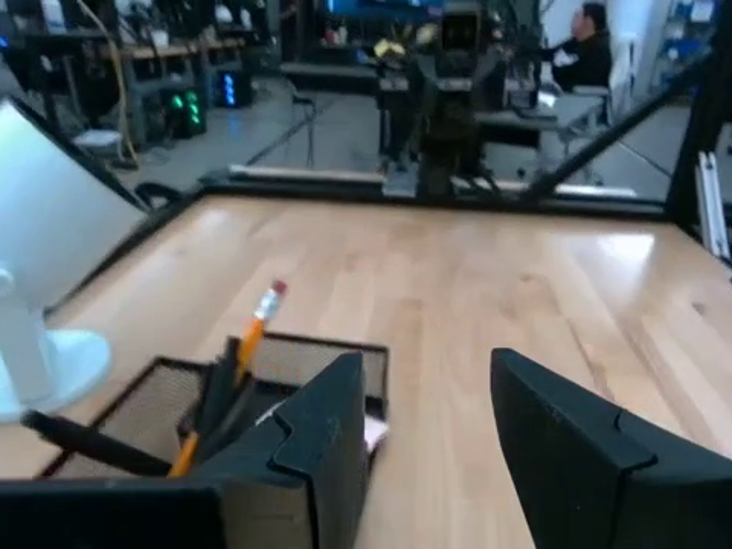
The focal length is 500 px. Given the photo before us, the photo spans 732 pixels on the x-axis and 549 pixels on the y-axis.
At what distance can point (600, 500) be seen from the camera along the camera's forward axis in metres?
0.061

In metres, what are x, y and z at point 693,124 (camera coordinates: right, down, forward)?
(0.455, -0.209, 0.671)

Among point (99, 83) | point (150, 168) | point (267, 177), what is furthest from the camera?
point (99, 83)

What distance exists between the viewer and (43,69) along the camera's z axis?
3809 mm

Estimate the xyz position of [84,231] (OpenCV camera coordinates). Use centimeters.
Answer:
(-17.6, -2.7, 31.2)

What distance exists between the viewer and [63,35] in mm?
3746

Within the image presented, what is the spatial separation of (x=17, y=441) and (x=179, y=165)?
3619 mm

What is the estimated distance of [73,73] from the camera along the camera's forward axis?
3.905 m

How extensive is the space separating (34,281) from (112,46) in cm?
433.1

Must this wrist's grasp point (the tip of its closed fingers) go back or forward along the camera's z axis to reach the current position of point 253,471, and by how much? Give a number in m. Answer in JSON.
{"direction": "back", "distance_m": 0.051}

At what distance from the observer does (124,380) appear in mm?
386

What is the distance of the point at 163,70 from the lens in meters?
4.525

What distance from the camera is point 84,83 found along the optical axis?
13.026ft

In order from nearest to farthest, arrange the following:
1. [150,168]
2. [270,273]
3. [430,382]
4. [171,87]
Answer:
[430,382], [270,273], [150,168], [171,87]

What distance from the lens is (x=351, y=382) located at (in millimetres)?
87

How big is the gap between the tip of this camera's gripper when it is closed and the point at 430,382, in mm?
291

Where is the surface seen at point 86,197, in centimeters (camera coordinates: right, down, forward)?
(-17.0, -4.7, 30.3)

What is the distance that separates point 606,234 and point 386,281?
350mm

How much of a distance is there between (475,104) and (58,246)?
0.397 metres

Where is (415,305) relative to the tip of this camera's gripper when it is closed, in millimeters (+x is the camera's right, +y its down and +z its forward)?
(38, 11, 389)

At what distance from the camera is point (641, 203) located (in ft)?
2.503

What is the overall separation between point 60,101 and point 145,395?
453.0 cm

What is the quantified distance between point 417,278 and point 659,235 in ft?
1.280

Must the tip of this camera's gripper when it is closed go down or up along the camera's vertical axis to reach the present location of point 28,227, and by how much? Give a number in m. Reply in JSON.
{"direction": "up", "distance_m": 0.048}

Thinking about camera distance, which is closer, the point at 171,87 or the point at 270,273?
the point at 270,273

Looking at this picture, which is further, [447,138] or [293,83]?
[293,83]
